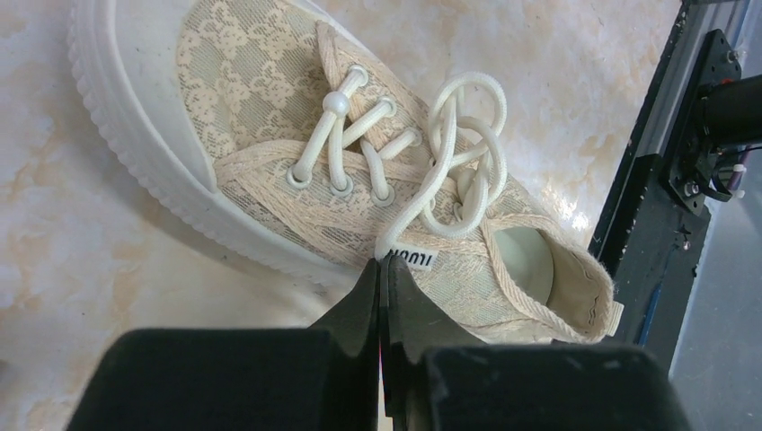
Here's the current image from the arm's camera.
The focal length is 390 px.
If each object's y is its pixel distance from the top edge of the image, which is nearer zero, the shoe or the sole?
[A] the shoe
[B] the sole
A

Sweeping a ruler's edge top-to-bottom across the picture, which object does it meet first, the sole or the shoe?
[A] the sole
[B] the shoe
B

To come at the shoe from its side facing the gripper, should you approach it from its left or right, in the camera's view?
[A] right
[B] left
A

